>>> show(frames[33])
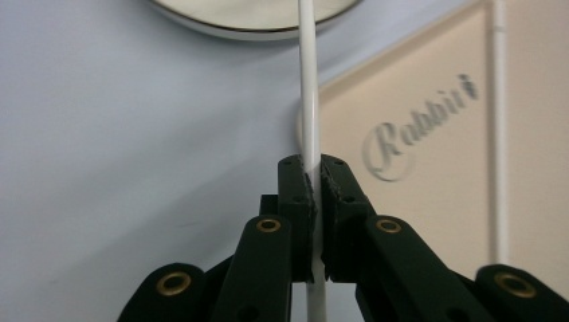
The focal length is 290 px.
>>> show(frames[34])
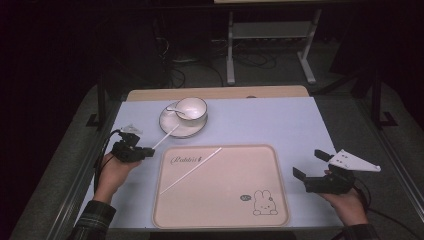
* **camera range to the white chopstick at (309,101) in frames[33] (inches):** 4
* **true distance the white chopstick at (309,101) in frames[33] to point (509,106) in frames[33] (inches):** 7
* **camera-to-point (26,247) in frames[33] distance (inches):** 6
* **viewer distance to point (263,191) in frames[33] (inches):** 6
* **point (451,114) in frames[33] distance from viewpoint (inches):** 7
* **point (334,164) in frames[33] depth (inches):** 4
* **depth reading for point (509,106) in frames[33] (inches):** 8
